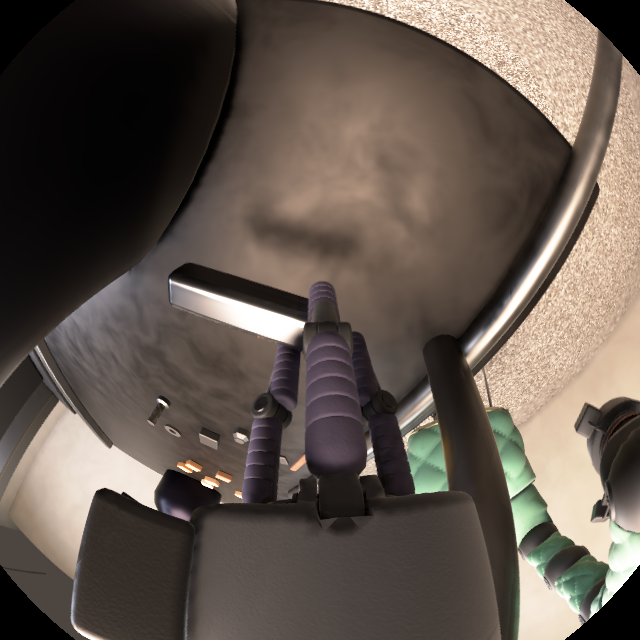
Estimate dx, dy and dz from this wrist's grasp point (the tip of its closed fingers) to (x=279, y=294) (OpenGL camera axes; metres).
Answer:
(-0.023, 0.023, 0.005)

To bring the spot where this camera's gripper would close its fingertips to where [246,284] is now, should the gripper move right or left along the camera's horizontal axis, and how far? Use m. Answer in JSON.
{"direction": "left", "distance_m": 0.041}

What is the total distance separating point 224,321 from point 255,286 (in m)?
0.025

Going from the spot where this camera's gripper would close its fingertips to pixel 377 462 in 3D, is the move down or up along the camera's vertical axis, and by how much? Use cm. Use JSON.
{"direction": "down", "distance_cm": 4.8}

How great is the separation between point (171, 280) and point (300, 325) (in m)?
0.075

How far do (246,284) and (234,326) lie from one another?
23 millimetres

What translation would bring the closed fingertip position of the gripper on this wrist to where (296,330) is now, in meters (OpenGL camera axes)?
(-0.013, 0.005, 0.011)

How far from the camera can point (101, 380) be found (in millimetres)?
411

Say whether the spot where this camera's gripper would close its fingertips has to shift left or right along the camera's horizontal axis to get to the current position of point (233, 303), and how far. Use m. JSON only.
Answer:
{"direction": "left", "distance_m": 0.045}

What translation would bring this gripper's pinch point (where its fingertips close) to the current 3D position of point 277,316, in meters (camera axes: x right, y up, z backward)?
(-0.022, 0.012, 0.014)

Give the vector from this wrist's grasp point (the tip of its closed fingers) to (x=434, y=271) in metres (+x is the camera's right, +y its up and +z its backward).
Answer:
(0.091, 0.049, -0.048)

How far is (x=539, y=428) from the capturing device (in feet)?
4.302

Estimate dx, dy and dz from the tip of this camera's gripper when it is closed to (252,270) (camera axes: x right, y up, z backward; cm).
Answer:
(-6.0, 5.3, -7.0)

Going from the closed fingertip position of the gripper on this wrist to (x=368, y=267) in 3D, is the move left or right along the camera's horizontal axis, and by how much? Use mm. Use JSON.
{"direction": "right", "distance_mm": 37}

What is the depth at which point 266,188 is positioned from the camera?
160mm

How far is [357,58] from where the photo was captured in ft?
0.309

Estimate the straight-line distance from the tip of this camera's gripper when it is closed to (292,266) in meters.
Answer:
0.087

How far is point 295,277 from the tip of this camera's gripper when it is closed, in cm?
8.5

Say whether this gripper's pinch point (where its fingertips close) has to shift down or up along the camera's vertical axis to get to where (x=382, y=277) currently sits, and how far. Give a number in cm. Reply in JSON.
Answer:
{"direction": "up", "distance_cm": 4.4}

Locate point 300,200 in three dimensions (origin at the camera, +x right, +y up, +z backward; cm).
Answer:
(-1.4, 8.8, -16.3)
